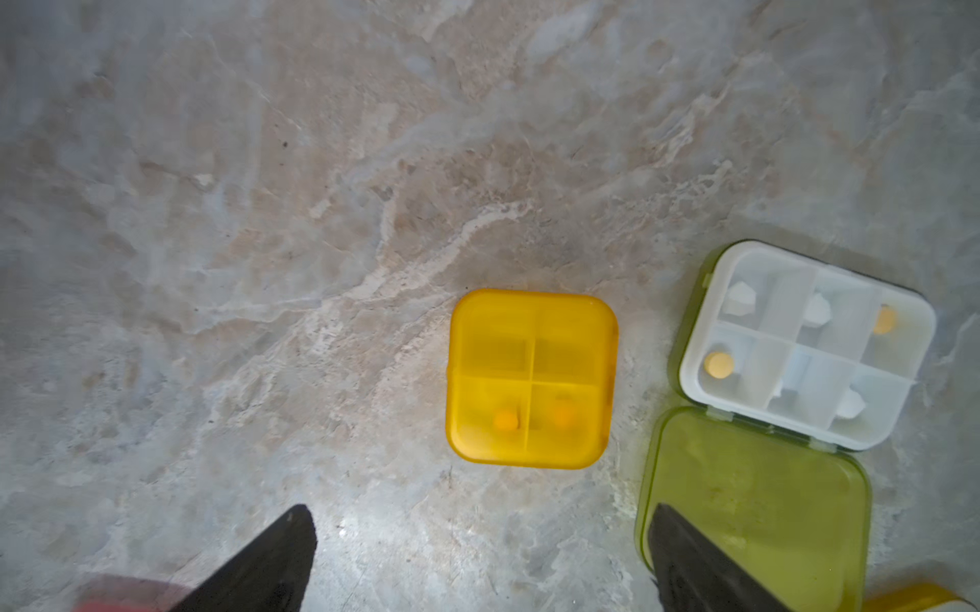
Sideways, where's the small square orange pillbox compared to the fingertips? 24 millimeters to the right, more or less.
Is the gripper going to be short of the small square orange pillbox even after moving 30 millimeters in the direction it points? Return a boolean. True
